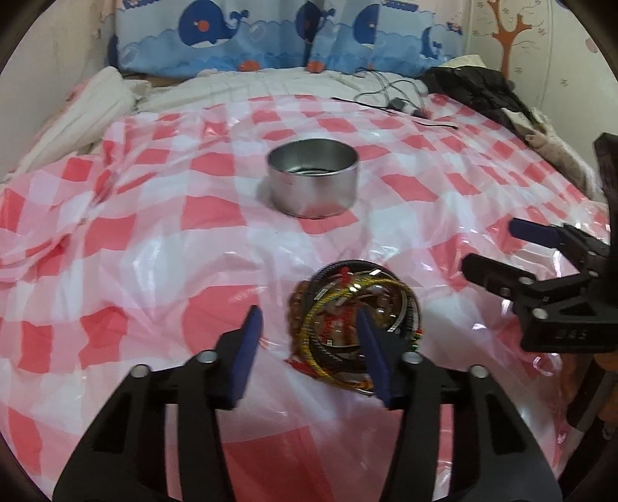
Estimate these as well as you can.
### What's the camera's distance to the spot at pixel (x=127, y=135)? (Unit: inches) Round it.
14 in

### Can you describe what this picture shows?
A gripper's dark fingers reach toward a pile of bracelets and bangles on a checked plastic sheet, with a round metal container behind them and another black gripper at the right.

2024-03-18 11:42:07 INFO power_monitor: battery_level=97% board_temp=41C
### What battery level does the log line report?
The log line reports a battery level of 97%.

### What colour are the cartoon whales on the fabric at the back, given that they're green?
They're blue, not green.

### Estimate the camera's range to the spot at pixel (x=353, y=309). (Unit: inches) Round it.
5 in

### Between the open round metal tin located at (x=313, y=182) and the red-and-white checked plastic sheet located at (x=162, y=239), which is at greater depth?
The open round metal tin

